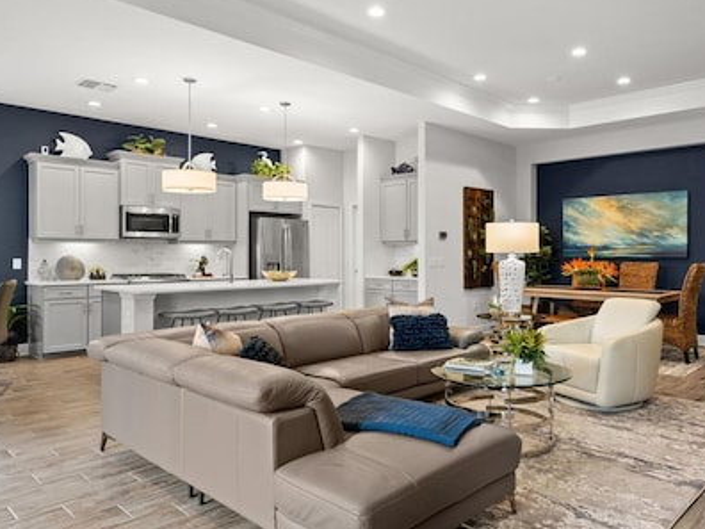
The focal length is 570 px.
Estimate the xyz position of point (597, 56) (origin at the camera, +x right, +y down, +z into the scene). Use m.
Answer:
(2.46, -2.09, 5.47)

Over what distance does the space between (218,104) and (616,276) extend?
18.1ft

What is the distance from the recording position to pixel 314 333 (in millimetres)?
4455

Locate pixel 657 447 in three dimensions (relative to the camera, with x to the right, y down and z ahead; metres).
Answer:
(1.93, 1.16, 3.46)

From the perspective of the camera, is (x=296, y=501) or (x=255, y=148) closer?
(x=296, y=501)

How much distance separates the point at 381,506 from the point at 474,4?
3.86 m

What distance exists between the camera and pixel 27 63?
5.56 meters

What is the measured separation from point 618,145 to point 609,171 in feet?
1.54

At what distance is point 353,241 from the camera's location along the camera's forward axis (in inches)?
388

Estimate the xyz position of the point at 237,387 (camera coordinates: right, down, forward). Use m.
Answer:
(-0.46, 0.51, 2.47)

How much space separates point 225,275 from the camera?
345 inches

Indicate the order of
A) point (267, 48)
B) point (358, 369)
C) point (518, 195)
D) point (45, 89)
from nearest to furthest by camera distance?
1. point (358, 369)
2. point (267, 48)
3. point (45, 89)
4. point (518, 195)

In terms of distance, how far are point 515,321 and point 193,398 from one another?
3.22m

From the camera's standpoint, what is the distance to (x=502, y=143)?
27.8ft

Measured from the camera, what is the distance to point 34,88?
6.42m

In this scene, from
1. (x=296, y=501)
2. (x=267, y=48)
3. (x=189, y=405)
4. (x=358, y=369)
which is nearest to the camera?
(x=296, y=501)

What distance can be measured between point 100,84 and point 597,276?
6.01 metres

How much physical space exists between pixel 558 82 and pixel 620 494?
4.93m

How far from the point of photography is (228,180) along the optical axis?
888cm

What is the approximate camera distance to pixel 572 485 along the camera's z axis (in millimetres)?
2976

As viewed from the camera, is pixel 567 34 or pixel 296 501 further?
pixel 567 34

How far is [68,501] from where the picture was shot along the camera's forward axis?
10.2 ft

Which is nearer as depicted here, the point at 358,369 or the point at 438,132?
the point at 358,369
